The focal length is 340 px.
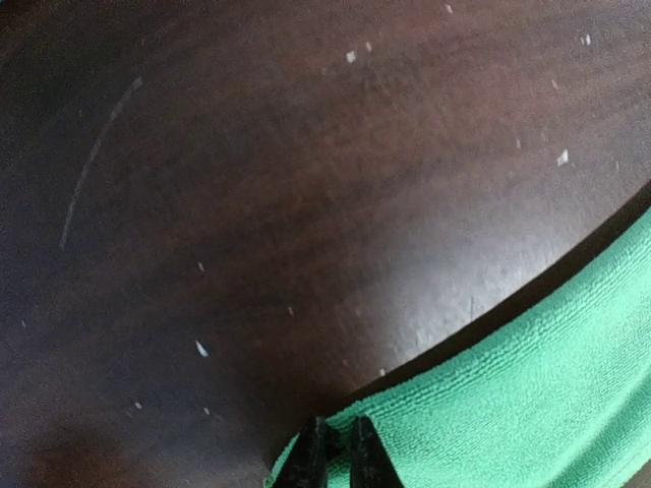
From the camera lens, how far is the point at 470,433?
0.311 ft

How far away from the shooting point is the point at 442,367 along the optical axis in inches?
3.66

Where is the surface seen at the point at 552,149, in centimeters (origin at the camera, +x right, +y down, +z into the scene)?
(6.6, -3.1, 8.5)

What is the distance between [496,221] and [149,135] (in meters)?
0.097

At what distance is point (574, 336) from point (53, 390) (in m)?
0.183

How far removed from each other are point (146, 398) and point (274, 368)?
0.045 metres

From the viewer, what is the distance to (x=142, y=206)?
8.1 centimetres

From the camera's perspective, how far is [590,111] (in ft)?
0.274

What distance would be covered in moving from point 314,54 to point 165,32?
0.142 ft

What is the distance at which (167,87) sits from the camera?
0.250 feet

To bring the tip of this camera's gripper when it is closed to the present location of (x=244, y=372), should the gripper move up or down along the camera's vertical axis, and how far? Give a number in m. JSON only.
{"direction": "up", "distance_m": 0.019}

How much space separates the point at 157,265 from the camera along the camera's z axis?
84 millimetres

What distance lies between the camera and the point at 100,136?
0.077 m

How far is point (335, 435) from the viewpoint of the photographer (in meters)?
0.092

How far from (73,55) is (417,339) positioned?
0.135m

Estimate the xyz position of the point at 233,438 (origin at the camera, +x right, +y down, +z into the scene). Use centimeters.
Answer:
(-3.2, 5.9, 9.5)

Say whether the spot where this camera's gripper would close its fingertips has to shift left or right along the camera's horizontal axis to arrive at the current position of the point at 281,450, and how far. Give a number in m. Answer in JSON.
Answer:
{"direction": "left", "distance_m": 0.018}

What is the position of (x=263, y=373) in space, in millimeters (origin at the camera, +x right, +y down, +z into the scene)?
(-20, 34, 91)

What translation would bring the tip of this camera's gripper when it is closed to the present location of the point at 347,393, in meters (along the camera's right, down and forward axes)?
(0.003, -0.012, 0.001)

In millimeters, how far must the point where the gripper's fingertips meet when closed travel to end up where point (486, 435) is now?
50

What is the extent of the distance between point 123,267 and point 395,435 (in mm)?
93

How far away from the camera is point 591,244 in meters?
0.091
